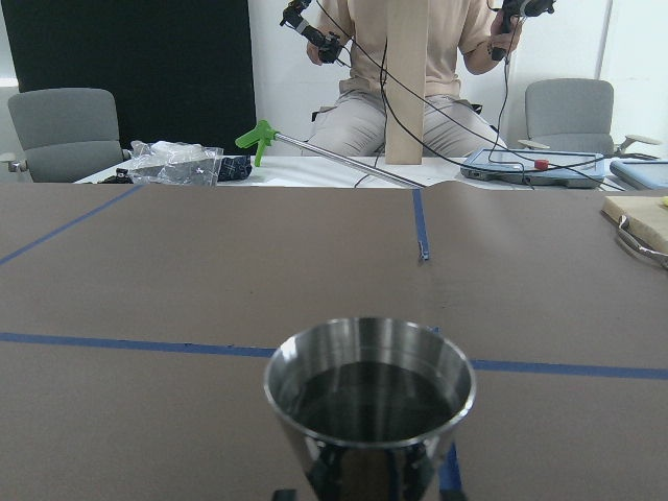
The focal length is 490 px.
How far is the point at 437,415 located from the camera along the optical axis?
0.455 feet

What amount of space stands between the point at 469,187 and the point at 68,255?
19.32 inches

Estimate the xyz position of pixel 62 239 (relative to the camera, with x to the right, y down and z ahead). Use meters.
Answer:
(-0.292, -0.015, 0.520)

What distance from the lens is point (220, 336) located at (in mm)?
339

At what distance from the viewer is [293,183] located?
110.9 cm

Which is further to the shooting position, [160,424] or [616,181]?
[616,181]

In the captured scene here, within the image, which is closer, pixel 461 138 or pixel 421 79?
pixel 421 79

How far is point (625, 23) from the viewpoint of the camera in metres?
2.238

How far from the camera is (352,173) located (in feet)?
3.853

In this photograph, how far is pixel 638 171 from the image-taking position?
3.357 ft

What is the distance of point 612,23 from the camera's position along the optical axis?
2.238 meters

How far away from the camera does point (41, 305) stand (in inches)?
15.21

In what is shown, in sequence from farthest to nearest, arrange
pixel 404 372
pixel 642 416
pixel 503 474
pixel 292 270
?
1. pixel 292 270
2. pixel 642 416
3. pixel 503 474
4. pixel 404 372

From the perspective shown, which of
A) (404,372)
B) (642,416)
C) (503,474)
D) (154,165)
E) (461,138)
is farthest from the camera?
(461,138)

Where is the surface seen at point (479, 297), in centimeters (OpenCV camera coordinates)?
(11.4, 3.5, 38.2)

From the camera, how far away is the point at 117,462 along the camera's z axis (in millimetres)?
237

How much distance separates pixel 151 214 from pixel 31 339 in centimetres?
27.5

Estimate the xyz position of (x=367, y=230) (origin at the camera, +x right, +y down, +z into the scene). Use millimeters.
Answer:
(36, -25, 527)

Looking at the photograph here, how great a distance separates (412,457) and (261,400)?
0.572 feet

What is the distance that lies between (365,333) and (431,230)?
39.2cm

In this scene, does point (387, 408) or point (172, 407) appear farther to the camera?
point (172, 407)

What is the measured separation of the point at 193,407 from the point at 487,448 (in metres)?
0.159

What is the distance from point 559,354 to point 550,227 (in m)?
0.246
